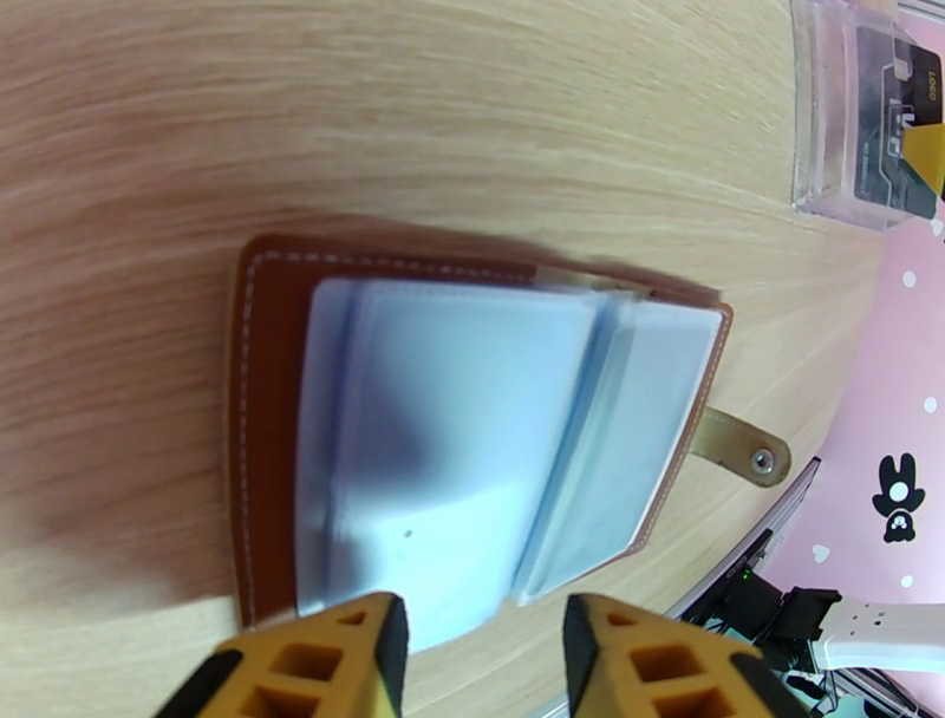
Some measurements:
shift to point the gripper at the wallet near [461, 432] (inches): 0.2 to the left, 1.2 up
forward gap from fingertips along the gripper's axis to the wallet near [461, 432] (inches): 0.8
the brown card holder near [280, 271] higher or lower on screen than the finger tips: higher
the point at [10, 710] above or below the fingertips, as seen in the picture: below
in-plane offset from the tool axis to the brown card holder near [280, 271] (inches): 1.2 to the left, 2.6 up
